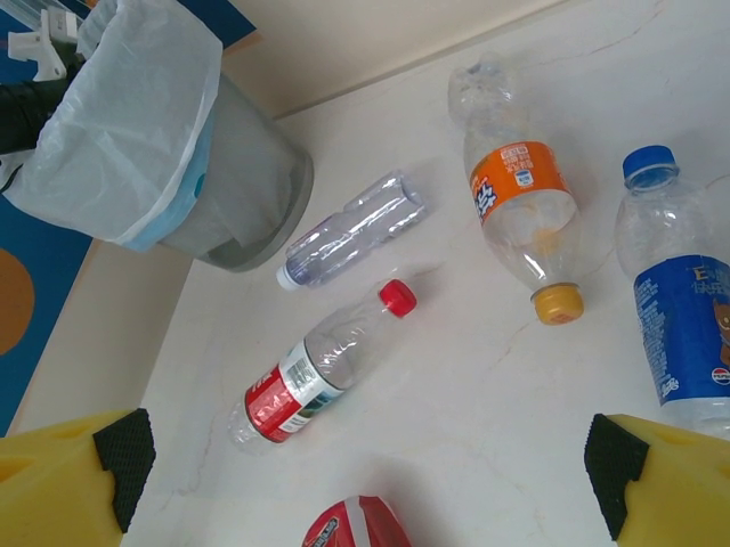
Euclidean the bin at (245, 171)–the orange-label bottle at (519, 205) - 32 centimeters
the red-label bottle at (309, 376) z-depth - 40 centimeters
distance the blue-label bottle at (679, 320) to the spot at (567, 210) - 11 centimeters
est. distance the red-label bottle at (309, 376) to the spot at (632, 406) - 25 centimeters
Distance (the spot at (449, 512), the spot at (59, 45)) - 55 centimeters
